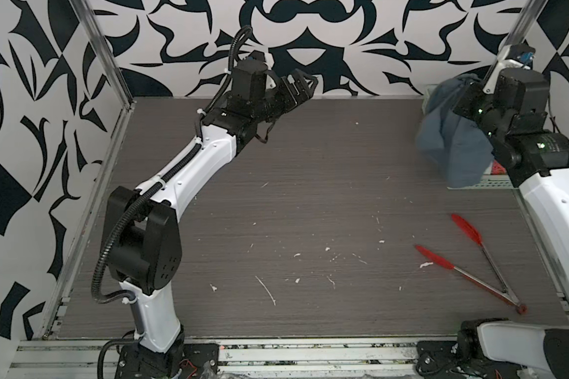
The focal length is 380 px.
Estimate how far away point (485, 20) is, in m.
1.060
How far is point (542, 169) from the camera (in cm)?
48.0
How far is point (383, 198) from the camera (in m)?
1.002
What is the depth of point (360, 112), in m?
1.258
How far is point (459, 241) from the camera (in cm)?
93.1
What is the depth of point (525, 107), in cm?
52.3
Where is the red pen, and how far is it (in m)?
(469, 230), 0.927 m
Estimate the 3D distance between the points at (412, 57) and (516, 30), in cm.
28.7
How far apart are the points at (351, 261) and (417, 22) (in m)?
0.686
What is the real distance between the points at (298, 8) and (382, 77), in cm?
37.5
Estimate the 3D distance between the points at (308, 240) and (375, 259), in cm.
16.7
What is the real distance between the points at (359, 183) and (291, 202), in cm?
19.6
